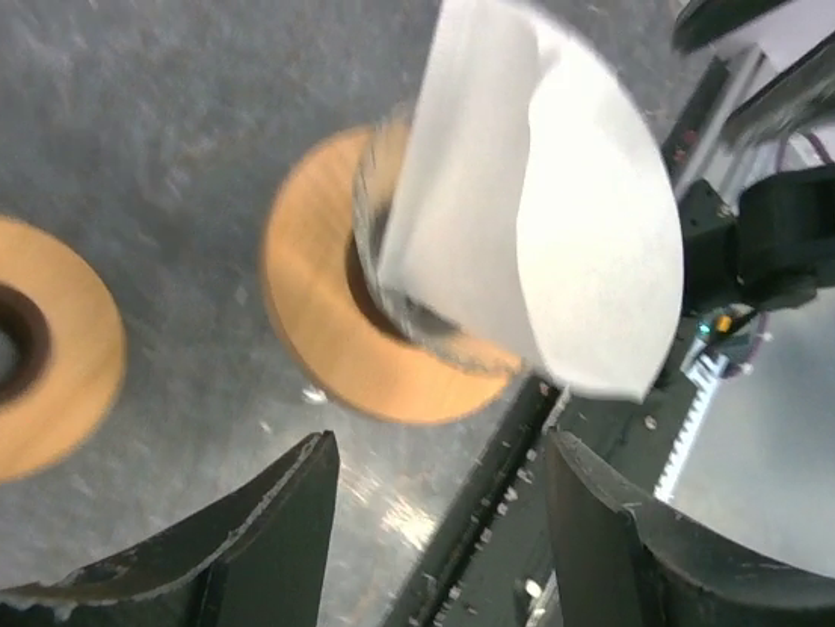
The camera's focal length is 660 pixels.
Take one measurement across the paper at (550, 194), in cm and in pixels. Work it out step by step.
Real span ≈ 9.1 cm
Edge pixels: (512, 351), (587, 48)
Apparent span = √((587 − 512)² + (351 − 48)²) = 312 px
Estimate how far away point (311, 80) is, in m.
0.411
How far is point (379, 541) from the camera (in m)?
0.391
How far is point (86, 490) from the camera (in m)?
0.318
